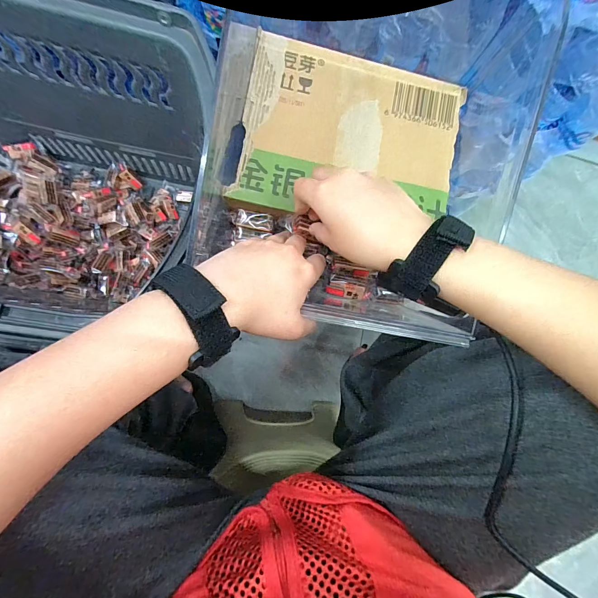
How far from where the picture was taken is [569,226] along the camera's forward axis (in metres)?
0.828

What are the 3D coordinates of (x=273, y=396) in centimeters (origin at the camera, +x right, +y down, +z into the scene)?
(-5.5, 21.1, 69.2)

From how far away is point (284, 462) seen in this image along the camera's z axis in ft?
1.525

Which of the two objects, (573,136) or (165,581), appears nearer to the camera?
(165,581)

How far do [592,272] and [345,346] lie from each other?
697 millimetres

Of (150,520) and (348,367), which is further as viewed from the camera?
(348,367)

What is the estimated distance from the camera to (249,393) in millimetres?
681

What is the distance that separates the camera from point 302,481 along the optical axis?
317 mm

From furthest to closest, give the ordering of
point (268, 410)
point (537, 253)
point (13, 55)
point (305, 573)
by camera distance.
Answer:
point (537, 253), point (268, 410), point (13, 55), point (305, 573)

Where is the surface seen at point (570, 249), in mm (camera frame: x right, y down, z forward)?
(698, -127, 823)

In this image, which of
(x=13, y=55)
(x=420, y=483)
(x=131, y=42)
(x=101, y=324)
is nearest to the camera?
(x=101, y=324)

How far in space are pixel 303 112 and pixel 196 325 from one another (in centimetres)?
26.0

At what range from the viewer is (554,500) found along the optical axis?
9.03 inches

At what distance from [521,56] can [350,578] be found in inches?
21.68

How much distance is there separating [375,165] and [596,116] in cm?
28.9

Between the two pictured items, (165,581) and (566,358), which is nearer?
(566,358)

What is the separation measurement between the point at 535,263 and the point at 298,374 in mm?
565

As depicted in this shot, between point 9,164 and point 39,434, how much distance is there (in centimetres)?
65.4

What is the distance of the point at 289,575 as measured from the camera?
250 mm

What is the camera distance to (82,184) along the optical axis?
607mm

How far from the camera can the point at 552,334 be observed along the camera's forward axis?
18.0 cm

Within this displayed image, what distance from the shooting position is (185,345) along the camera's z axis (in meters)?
0.180

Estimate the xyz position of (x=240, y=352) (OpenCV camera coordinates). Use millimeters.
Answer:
(-125, 114, 688)
